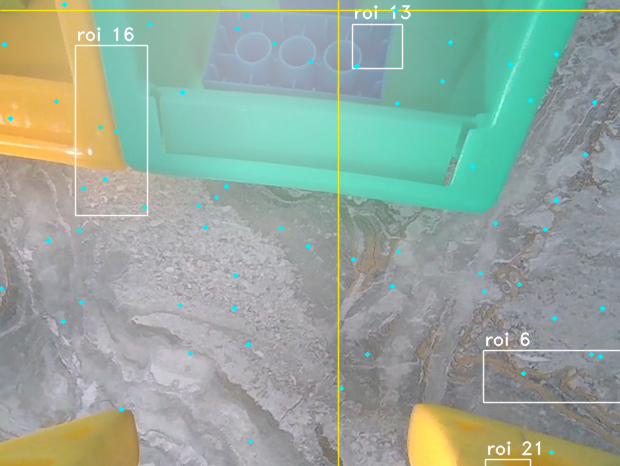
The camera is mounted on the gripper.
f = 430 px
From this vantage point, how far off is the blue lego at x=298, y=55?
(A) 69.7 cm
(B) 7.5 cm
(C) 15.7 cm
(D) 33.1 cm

C

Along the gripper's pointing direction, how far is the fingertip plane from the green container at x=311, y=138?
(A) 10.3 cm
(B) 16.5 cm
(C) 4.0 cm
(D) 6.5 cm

D

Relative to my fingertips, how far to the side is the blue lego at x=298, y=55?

1.0 cm to the right

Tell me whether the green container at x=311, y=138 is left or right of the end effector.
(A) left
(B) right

B

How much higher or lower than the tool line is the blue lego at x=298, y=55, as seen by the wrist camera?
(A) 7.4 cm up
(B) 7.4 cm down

A

